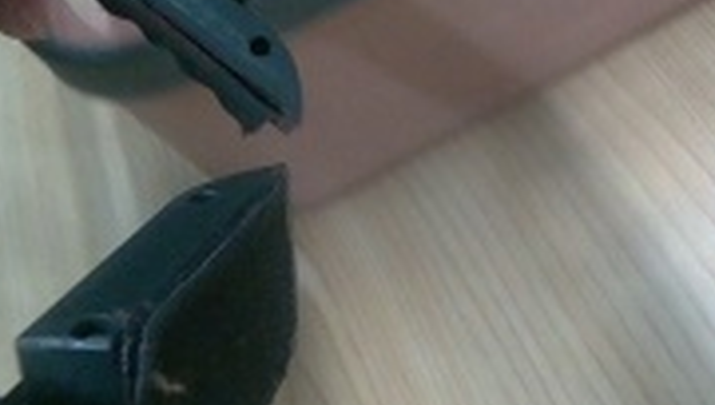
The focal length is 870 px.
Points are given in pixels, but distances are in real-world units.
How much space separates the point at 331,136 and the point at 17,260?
0.12 metres

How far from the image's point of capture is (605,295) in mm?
219

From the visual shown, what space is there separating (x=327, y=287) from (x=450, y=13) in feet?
0.29

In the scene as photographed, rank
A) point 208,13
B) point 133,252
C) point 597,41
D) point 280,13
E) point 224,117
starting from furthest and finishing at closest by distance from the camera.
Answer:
point 597,41 → point 224,117 → point 280,13 → point 208,13 → point 133,252

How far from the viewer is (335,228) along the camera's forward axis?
0.26 meters

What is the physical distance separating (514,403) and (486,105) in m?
0.09

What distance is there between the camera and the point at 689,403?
197 mm

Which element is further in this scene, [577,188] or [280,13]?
[577,188]

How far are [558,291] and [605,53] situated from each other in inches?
3.15

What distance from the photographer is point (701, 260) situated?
0.700ft

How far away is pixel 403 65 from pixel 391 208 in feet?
0.16

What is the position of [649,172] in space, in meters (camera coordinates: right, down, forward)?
(0.081, -0.008, 0.231)

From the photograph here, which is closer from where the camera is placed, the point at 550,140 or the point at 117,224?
the point at 550,140

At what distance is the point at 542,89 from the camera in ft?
0.85

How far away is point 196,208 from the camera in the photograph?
88 millimetres

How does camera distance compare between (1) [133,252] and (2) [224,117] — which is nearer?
(1) [133,252]

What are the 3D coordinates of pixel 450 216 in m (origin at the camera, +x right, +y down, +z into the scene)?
(0.028, 0.004, 0.250)

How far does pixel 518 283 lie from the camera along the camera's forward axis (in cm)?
23.1

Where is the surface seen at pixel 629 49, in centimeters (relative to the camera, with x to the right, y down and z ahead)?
(8.3, -4.7, 25.4)

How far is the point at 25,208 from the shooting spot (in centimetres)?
31.7

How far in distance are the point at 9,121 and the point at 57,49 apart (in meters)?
0.15

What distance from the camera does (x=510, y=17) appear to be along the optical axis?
226 mm

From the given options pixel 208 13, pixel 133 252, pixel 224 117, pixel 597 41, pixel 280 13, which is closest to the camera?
pixel 133 252
